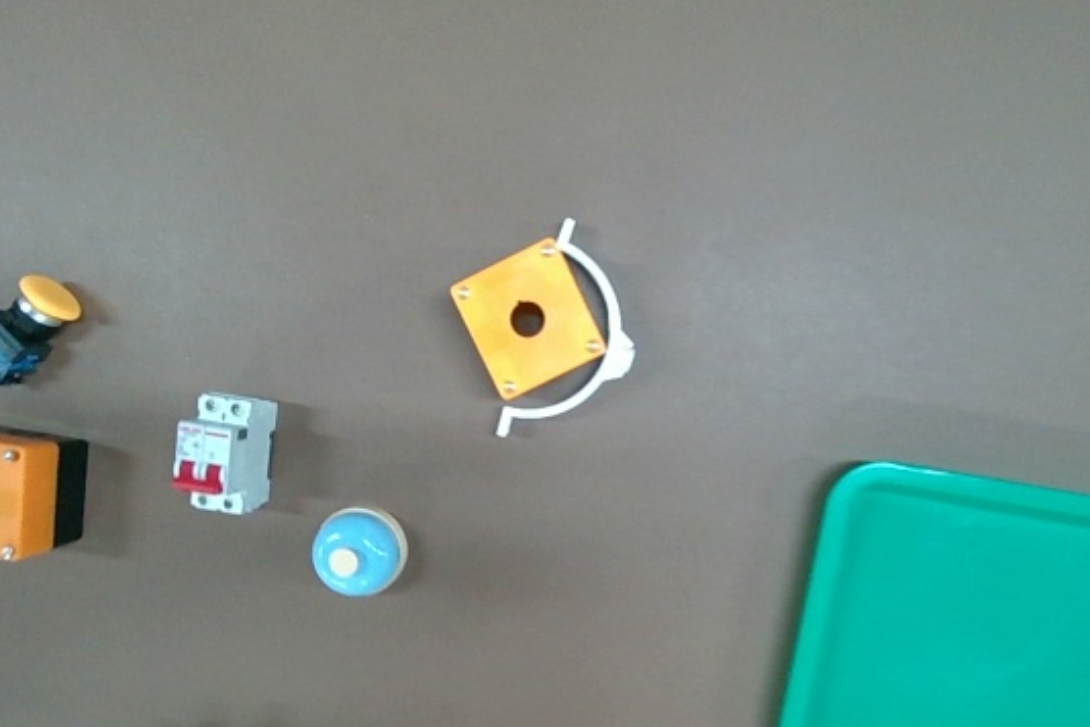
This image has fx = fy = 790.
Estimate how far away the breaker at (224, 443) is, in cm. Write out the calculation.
True span ≈ 7.8 cm
Edge pixels: (218, 510), (230, 394)
Span in pixels = √((230 - 218)² + (510 - 394)²) = 117 px
Distance = focal length · true span / span in pixels = 790 · 7.8 / 117 = 52.7 cm
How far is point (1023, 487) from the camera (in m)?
0.52
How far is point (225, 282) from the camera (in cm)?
55.1
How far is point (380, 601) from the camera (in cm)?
57.8
